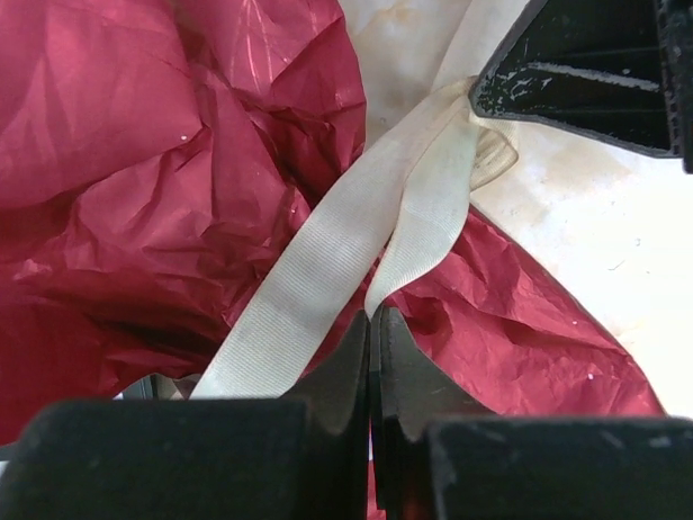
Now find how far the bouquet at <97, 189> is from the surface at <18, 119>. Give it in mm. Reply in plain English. Close to 24 mm.
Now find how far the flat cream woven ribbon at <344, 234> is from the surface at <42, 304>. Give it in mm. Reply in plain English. Close to 96 mm.
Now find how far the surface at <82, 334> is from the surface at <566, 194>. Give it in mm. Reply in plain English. Close to 207 mm.
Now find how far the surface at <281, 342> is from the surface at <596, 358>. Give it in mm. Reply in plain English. Close to 129 mm.
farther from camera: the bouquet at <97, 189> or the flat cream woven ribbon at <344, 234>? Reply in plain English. The flat cream woven ribbon is the farther one.
